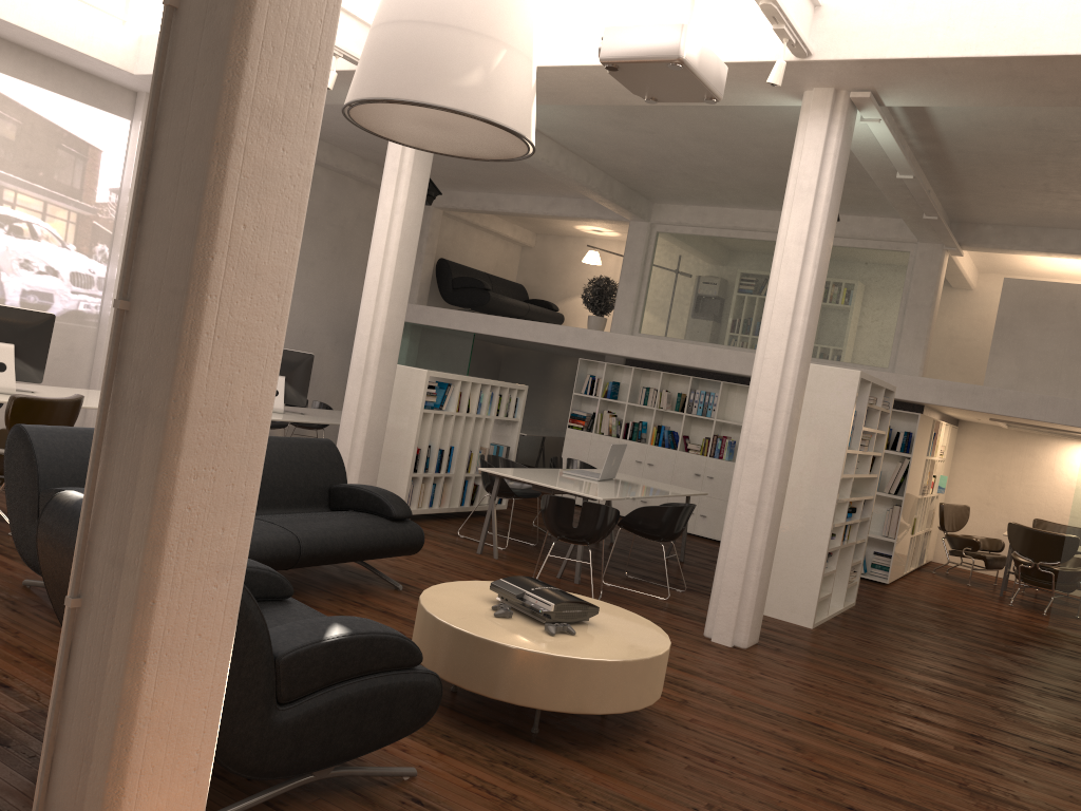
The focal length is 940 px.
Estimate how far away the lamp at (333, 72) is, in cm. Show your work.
Edge pixels: (336, 55), (330, 90)
Actual size ≈ 36.0 cm
Size in pixels = sqrt((336 - 330)^2 + (90 - 55)^2) = 36 px
Distance from the camera = focal length * actual size / size in pixels = 940 * 36.0 / 36 = 940.0 cm
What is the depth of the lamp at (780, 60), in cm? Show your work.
Edge pixels: (787, 39), (769, 84)
Actual size ≈ 37.9 cm
Size in pixels = sqrt((787 - 769)^2 + (84 - 39)^2) = 48 px
Distance from the camera = focal length * actual size / size in pixels = 940 * 37.9 / 48 = 742.2 cm
